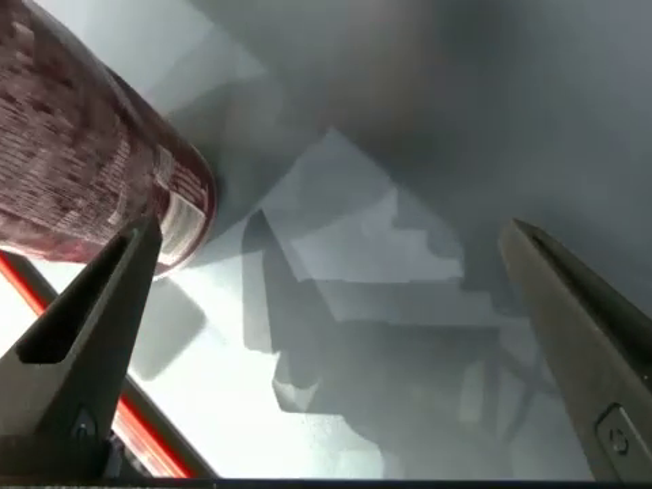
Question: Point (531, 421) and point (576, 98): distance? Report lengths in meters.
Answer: Looks like 0.147 m.

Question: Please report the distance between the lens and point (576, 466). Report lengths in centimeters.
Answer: Roughly 18.3 cm.

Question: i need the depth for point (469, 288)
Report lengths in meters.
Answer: Roughly 0.198 m.

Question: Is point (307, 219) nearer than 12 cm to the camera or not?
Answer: Nope.

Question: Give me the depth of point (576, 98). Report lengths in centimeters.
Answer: About 21.3 cm from the camera.

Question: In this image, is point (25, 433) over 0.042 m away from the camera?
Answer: Yep.

